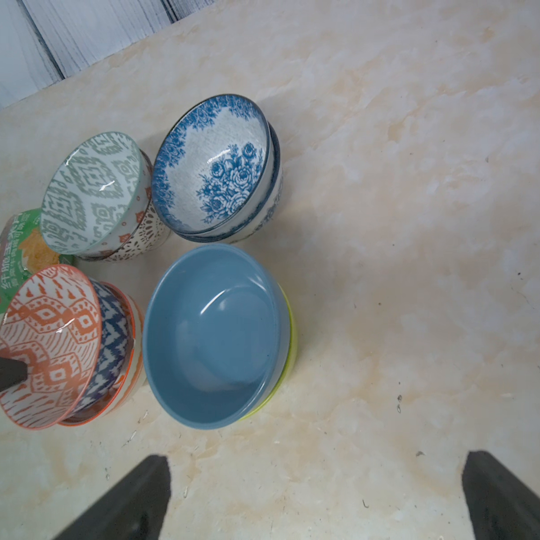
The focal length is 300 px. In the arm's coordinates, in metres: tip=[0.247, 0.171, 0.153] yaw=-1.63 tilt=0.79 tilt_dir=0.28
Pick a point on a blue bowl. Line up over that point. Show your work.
Blue bowl: pixel (215, 338)
Going straight down, the gripper lands at: (375, 405)
Gap right in the picture ≈ -0.121 m
Gap up in the picture ≈ 0.047 m
Picture right, in the arm's axes = (cos(yaw), sin(yaw)) = (cos(-1.63), sin(-1.63)) = (-0.059, -0.998)
Picture up, in the arm's axes = (-sin(yaw), cos(yaw)) = (0.998, -0.059)
Move = gap right × picture right + gap up × picture up = -0.121 × (-0.059, -0.998) + 0.047 × (0.998, -0.059) = (0.054, 0.118) m
Goal = tip + move = (0.247, 0.171) + (0.054, 0.118) = (0.301, 0.289) m
Distance to move = √(0.054² + 0.118²) = 0.130 m
Lined up to begin with (within 0.02 m)? 0.130 ≥ 0.02, so no
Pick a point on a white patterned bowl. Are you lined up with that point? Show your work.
White patterned bowl: pixel (95, 199)
Going straight down, the gripper lands at: (375, 405)
Gap right in the picture ≈ -0.264 m
Gap up in the picture ≈ 0.179 m
Picture right, in the arm's axes = (cos(yaw), sin(yaw)) = (cos(-1.63), sin(-1.63)) = (-0.059, -0.998)
Picture up, in the arm's axes = (-sin(yaw), cos(yaw)) = (0.998, -0.059)
Move = gap right × picture right + gap up × picture up = -0.264 × (-0.059, -0.998) + 0.179 × (0.998, -0.059) = (0.194, 0.253) m
Goal = tip + move = (0.247, 0.171) + (0.194, 0.253) = (0.441, 0.424) m
Distance to move = √(0.194² + 0.253²) = 0.319 m
Lined up (within 0.02 m)? 0.319 ≥ 0.02, so no
